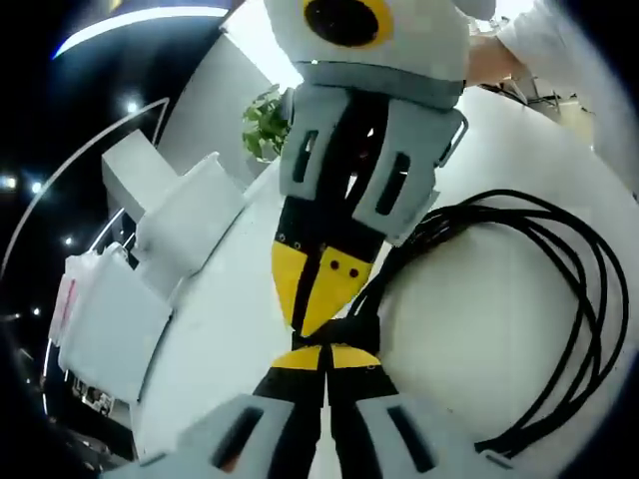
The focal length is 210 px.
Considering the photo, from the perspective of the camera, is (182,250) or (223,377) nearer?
(223,377)

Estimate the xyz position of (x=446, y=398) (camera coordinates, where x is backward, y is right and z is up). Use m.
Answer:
(-0.068, 0.058, -0.075)

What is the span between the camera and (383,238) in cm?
8.0

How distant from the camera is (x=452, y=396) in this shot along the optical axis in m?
0.067

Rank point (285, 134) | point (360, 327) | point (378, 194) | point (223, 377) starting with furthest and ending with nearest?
point (285, 134), point (223, 377), point (360, 327), point (378, 194)

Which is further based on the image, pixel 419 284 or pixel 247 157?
pixel 247 157

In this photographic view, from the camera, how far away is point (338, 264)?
8.8 centimetres

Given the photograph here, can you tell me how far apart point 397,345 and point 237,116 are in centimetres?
311.2

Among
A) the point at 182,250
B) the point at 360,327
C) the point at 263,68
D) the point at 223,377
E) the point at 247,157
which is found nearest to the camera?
the point at 360,327

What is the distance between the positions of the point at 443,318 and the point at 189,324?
1.407 feet

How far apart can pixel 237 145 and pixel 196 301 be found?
2.943m

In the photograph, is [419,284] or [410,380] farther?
[419,284]

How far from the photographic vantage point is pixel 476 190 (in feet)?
0.471

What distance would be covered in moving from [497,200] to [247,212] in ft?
2.147

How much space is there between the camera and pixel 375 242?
8.1 cm

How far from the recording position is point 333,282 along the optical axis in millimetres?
89

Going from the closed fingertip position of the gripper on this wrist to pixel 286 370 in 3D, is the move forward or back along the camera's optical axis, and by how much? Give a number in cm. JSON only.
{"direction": "back", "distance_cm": 5.1}

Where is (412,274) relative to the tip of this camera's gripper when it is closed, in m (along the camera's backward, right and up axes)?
(-0.009, 0.061, 0.029)

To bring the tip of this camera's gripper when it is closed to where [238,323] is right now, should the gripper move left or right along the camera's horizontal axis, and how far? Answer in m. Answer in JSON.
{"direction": "left", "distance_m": 0.104}

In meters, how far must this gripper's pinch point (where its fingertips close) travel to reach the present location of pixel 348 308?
0.028

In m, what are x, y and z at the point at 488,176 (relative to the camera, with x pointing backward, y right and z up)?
(-0.143, 0.147, 0.061)

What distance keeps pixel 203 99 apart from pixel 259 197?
2.919m

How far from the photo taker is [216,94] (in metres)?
2.084

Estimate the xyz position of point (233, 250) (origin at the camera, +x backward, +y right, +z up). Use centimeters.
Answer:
(-44.3, -21.2, -1.8)

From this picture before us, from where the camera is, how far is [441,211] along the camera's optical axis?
143mm

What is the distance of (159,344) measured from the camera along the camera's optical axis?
15.80 inches

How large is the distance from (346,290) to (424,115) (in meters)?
0.080
